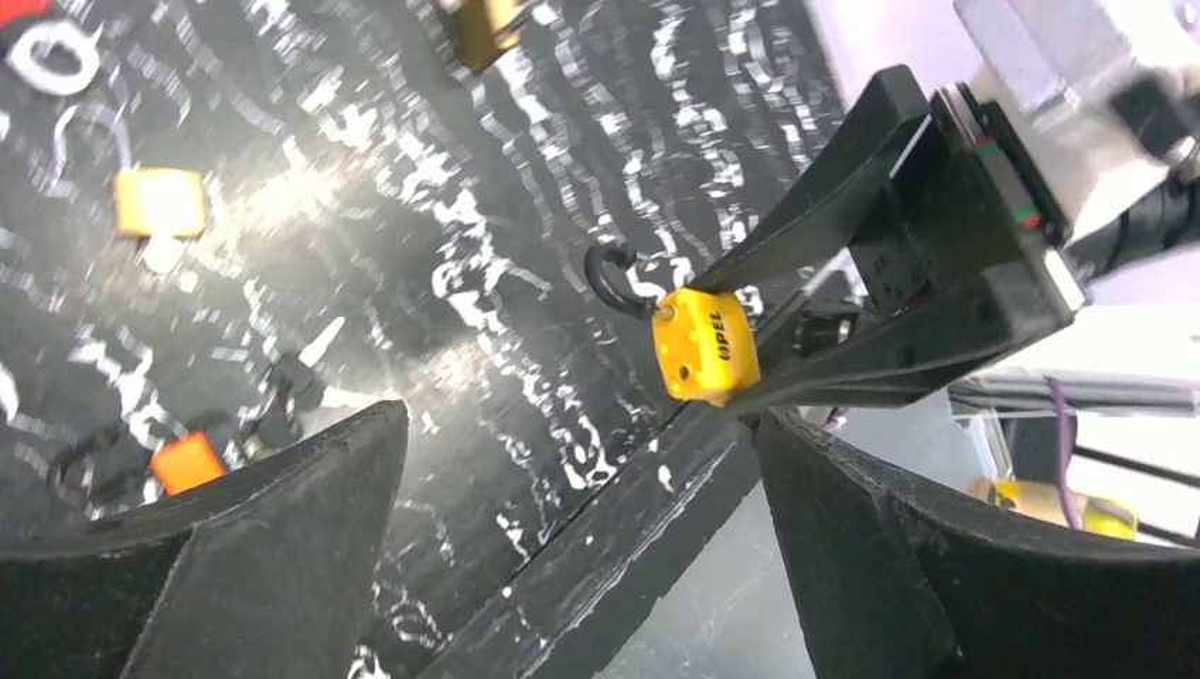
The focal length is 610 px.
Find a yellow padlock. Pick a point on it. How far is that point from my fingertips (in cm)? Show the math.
Where the fingertips would meet: at (579, 418), depth ≈ 14.9 cm
Yellow padlock: at (706, 347), depth ≈ 25.3 cm
Ahead = object depth − fingertip depth = 25.3 − 14.9 = 10.4 cm
Right of the fingertips ≈ 5.1 cm
Down from the fingertips ≈ -1.7 cm
Total distance = √(ahead² + right² + down²) = √(10.4² + 5.1² + (-1.7)²) = 11.7 cm
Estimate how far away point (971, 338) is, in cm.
18.1
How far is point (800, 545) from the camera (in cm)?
11.8
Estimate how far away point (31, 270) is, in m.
0.296
